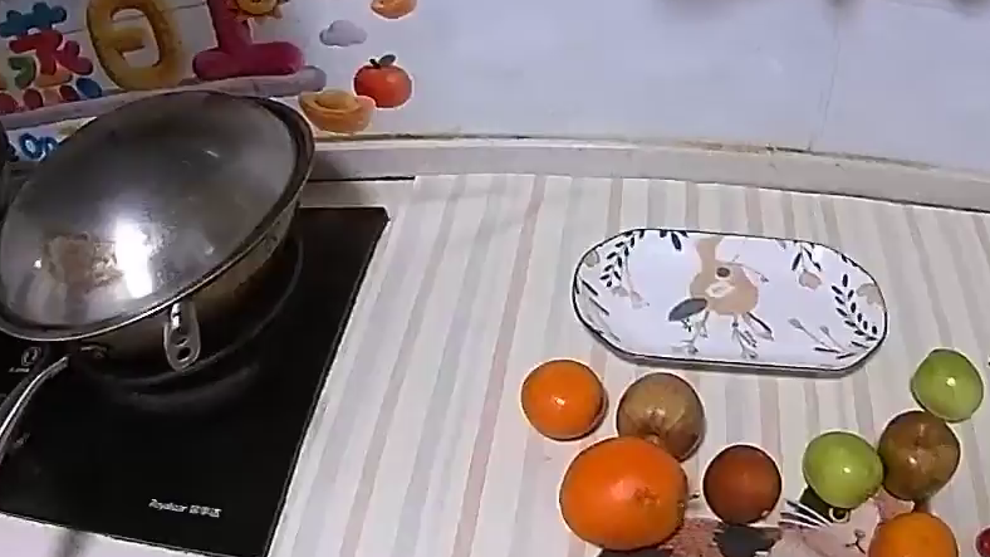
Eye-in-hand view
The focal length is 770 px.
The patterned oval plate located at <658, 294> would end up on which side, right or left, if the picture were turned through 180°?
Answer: left
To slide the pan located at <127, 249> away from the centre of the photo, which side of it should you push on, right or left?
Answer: right
